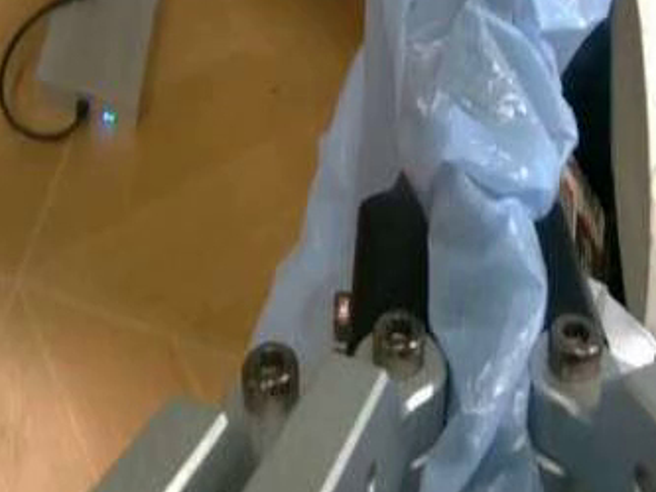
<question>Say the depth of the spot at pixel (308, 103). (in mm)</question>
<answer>1091 mm</answer>
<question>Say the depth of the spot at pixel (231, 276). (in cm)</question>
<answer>96.0 cm</answer>
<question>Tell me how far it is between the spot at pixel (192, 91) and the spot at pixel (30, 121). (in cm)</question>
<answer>22.7 cm</answer>
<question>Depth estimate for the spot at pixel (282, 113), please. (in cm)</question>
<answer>107.0 cm</answer>
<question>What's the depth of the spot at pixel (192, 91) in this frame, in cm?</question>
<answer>103.0 cm</answer>
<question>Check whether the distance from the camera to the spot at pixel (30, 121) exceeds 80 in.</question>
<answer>nope</answer>
